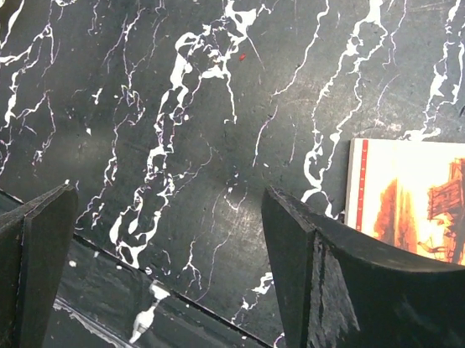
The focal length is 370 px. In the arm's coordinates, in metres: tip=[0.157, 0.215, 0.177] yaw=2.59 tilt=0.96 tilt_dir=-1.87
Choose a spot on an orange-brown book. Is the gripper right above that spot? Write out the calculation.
Orange-brown book: at (443, 199)
Going straight down, the gripper lands at: (240, 179)
Offset right in the picture ≈ 0.141 m
Offset up in the picture ≈ -0.012 m
Picture right, in the arm's axes = (cos(yaw), sin(yaw)) = (cos(2.59), sin(2.59)) = (-0.852, 0.524)
Picture up, in the arm's axes = (-sin(yaw), cos(yaw)) = (-0.524, -0.852)
Move = offset right · picture right + offset up · picture up = 0.141 · (-0.852, 0.524) + (-0.012) · (-0.524, -0.852) = (-0.114, 0.084) m
Goal = tip + move = (0.157, 0.215) + (-0.114, 0.084) = (0.043, 0.299) m
Length of the move = √((-0.114)² + 0.084²) = 0.142 m
Lined up (within 0.02 m)? 0.142 ≥ 0.02, so no
